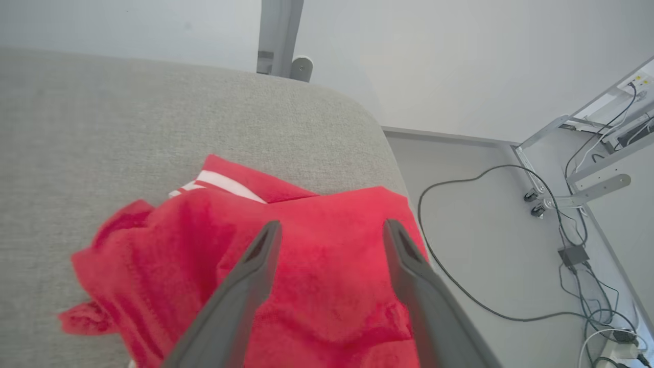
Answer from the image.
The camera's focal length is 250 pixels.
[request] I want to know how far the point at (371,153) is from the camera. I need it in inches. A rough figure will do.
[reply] 13 inches.
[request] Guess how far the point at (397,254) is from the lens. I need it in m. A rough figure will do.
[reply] 0.09 metres.
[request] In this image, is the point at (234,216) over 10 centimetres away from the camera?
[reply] Yes.
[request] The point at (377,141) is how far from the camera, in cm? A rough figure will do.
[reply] 34 centimetres.
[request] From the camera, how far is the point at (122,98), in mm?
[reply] 240 millimetres.
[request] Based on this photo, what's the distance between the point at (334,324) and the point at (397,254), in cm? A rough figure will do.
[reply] 8 centimetres.
